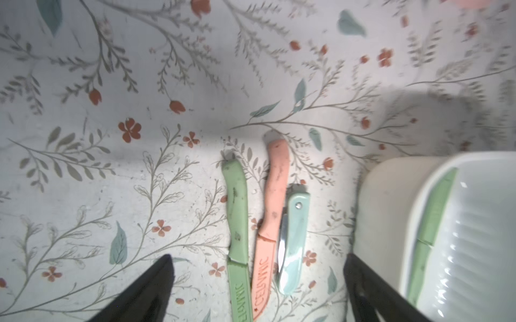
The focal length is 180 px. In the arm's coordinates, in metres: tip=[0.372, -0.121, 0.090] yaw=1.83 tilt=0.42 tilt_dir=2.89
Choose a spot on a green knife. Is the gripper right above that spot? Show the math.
Green knife: at (237, 223)
Where the gripper would land: (242, 216)
Gap right in the picture ≈ -0.005 m
Gap up in the picture ≈ -0.006 m
Picture right, in the arm's axes = (cos(yaw), sin(yaw)) = (cos(1.83), sin(1.83)) = (-0.256, 0.967)
Picture up, in the arm's axes = (-sin(yaw), cos(yaw)) = (-0.967, -0.256)
Move = gap right × picture right + gap up × picture up = -0.005 × (-0.256, 0.967) + (-0.006) × (-0.967, -0.256) = (0.007, -0.003) m
Goal = tip + move = (0.372, -0.121) + (0.007, -0.003) = (0.379, -0.124) m
Distance to move = √(0.007² + (-0.003)²) = 0.008 m
Lined up (within 0.02 m)? 0.008 < 0.02, so yes
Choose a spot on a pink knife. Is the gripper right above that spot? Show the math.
Pink knife: at (272, 217)
Where the gripper would land: (242, 216)
Gap right in the picture ≈ 0.027 m
Gap up in the picture ≈ -0.005 m
Picture right, in the arm's axes = (cos(yaw), sin(yaw)) = (cos(1.83), sin(1.83)) = (-0.256, 0.967)
Picture up, in the arm's axes = (-sin(yaw), cos(yaw)) = (-0.967, -0.256)
Move = gap right × picture right + gap up × picture up = 0.027 × (-0.256, 0.967) + (-0.005) × (-0.967, -0.256) = (-0.002, 0.027) m
Goal = tip + move = (0.372, -0.121) + (-0.002, 0.027) = (0.370, -0.094) m
Distance to move = √((-0.002)² + 0.027²) = 0.027 m
Lined up (within 0.02 m)? 0.027 ≥ 0.02, so no
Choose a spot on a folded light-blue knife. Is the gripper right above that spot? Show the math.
Folded light-blue knife: at (293, 242)
Where the gripper would land: (242, 216)
Gap right in the picture ≈ 0.048 m
Gap up in the picture ≈ -0.029 m
Picture right, in the arm's axes = (cos(yaw), sin(yaw)) = (cos(1.83), sin(1.83)) = (-0.256, 0.967)
Picture up, in the arm's axes = (-sin(yaw), cos(yaw)) = (-0.967, -0.256)
Move = gap right × picture right + gap up × picture up = 0.048 × (-0.256, 0.967) + (-0.029) × (-0.967, -0.256) = (0.016, 0.054) m
Goal = tip + move = (0.372, -0.121) + (0.016, 0.054) = (0.388, -0.067) m
Distance to move = √(0.016² + 0.054²) = 0.056 m
Lined up (within 0.02 m)? 0.056 ≥ 0.02, so no
